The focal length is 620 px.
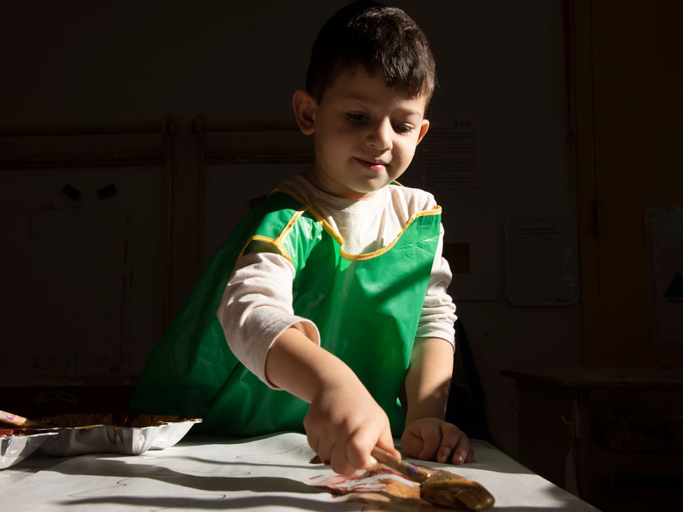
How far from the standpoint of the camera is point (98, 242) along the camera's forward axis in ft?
6.33

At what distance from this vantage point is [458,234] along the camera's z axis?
1928mm

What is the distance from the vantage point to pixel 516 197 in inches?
76.5

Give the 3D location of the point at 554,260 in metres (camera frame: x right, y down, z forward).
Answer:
(0.65, 0.01, 1.90)

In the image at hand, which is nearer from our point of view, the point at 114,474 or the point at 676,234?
the point at 114,474

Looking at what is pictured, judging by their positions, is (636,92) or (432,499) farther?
(636,92)

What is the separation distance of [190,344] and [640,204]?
162 centimetres

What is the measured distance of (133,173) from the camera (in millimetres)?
1944

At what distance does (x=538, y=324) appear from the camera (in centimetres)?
190

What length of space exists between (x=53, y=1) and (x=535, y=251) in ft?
5.70

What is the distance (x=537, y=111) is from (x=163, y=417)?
5.42 feet

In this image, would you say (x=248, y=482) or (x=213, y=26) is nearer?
(x=248, y=482)

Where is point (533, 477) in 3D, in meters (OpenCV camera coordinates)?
(0.16, 0.18, 0.51)

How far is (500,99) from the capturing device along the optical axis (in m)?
1.97

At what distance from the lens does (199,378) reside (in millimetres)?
745

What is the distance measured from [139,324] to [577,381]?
1271mm

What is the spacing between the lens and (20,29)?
201 centimetres

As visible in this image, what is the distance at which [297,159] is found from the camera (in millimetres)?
1925

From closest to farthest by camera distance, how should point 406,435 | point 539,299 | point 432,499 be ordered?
point 432,499 → point 406,435 → point 539,299

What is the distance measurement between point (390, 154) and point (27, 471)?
470mm

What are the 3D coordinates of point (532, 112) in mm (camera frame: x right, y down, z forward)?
(599, -450, 1956)

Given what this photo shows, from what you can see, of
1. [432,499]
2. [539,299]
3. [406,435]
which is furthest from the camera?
[539,299]

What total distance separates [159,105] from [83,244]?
19.5 inches
